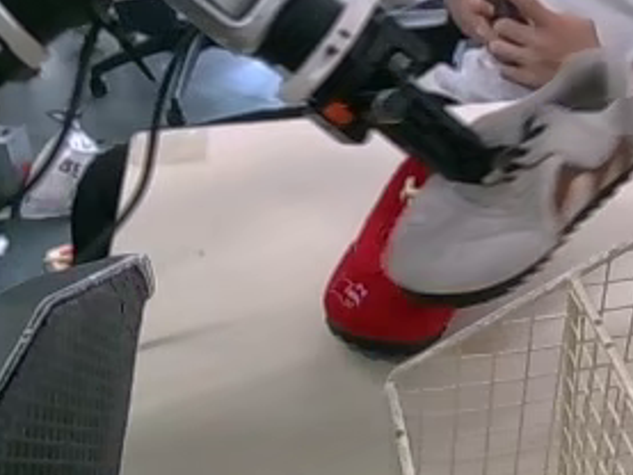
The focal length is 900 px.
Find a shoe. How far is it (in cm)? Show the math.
Position in the image: (467, 243)
Edge pixels: (408, 292), (628, 73)
Size in the image = √((628 - 408)² + (292 - 73)²) = 310 px
Physical size ≈ 14.9 cm
Depth = focal length × physical size / size in the image = 900 × 14.9 / 310 = 43.3 cm
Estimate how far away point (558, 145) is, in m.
0.42
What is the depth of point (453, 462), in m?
0.41
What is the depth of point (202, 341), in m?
0.49
